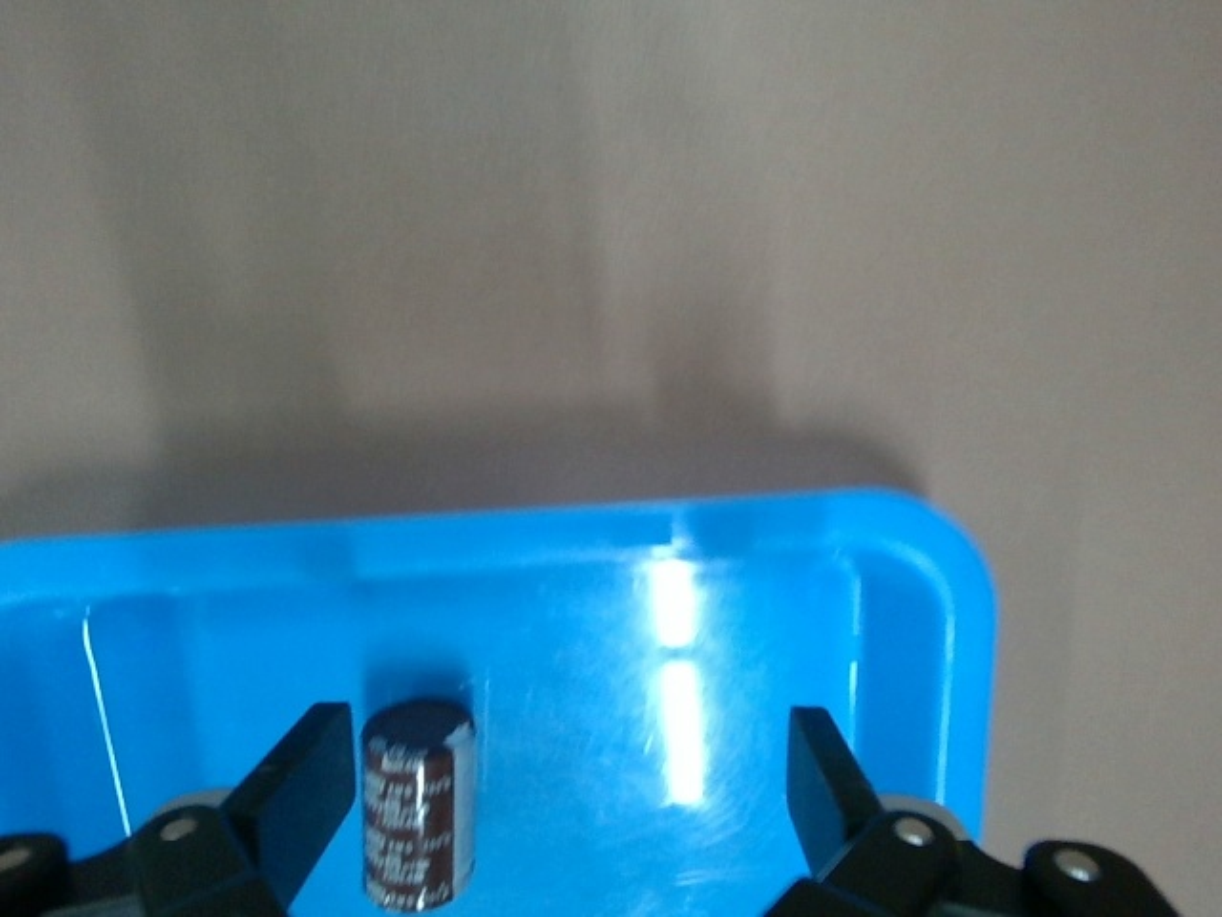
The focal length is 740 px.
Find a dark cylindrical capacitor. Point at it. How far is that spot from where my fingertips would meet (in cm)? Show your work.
Where the fingertips would meet: at (570, 746), depth ≈ 16.4 cm
Dark cylindrical capacitor: at (417, 744), depth ≈ 18.7 cm
Forward = object depth − fingertip depth = 18.7 − 16.4 = 2.3 cm
Right of the fingertips ≈ -4.0 cm
Down from the fingertips ≈ 0.8 cm
Distance = √(forward² + right² + down²) = √(2.3² + (-4.0)² + 0.8²) = 4.7 cm
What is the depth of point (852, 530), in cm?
17.5
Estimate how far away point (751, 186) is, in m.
0.19
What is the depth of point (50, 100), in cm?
17.3
